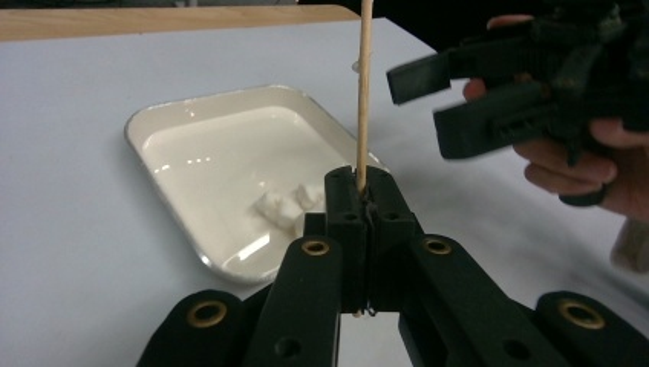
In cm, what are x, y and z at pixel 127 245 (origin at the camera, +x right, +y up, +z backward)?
(-10.6, -3.3, -17.8)

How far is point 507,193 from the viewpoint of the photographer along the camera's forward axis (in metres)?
0.312

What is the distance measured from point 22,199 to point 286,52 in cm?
27.9

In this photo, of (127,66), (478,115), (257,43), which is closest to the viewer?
(478,115)

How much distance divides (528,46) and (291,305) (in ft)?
0.653

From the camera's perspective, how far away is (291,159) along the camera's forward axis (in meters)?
0.257

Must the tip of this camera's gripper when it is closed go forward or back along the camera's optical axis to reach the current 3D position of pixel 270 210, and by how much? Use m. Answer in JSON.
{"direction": "forward", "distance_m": 0.094}

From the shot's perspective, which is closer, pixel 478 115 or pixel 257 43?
pixel 478 115

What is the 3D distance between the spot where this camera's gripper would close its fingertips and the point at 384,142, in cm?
20.8

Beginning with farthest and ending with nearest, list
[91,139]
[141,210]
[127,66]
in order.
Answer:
[127,66], [91,139], [141,210]

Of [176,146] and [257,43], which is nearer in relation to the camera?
[176,146]

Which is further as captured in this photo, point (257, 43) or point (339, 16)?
point (339, 16)

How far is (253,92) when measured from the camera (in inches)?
10.92

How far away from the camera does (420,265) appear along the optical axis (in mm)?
67

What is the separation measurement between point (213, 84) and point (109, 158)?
0.387 feet

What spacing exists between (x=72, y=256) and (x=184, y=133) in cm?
10.9

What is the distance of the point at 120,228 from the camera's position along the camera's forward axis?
0.183 m

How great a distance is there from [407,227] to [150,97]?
257mm

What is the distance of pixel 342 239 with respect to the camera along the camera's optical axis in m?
0.078

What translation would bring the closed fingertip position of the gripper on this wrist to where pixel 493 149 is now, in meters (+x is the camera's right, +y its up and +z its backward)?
(0.060, 0.022, -0.023)

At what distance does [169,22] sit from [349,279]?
1.332ft

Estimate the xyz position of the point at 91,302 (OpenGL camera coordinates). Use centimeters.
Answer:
(-11.0, -5.6, -15.5)

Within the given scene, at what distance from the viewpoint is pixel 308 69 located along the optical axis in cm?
36.4

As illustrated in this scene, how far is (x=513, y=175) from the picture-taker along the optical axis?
0.337 metres

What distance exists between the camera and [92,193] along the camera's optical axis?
0.632 ft

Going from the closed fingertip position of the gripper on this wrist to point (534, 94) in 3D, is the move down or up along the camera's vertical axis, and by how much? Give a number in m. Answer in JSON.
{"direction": "up", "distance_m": 0.043}

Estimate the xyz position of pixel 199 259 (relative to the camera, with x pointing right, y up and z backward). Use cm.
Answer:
(-6.9, -4.2, -18.4)
